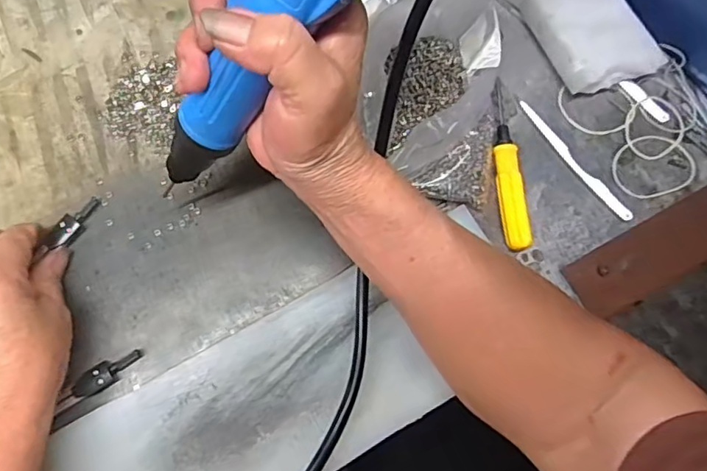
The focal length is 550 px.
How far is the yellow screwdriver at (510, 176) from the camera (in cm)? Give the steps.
Edges: (494, 83), (523, 252)
Physical size across the line of sight ≈ 11.3 cm
Size in pixels = √((523 - 494)² + (252 - 83)²) = 171 px
Depth = focal length · physical size / size in pixels = 550 · 11.3 / 171 = 36.3 cm
